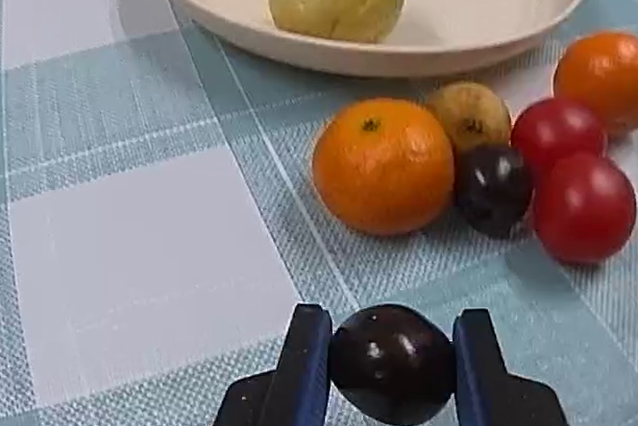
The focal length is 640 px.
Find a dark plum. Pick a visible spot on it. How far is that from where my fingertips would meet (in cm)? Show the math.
Where the fingertips would meet: pixel (390, 327), depth ≈ 13.1 cm
Dark plum: pixel (391, 362), depth ≈ 11.1 cm
Forward = object depth − fingertip depth = 11.1 − 13.1 = -2.0 cm
Right of the fingertips ≈ 0.0 cm
Down from the fingertips ≈ 0.2 cm
Distance = √(forward² + right² + down²) = √((-2.0)² + 0.0² + 0.2²) = 2.0 cm
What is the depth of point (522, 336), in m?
0.192
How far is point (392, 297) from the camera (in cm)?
19.9
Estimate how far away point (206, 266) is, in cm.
19.8
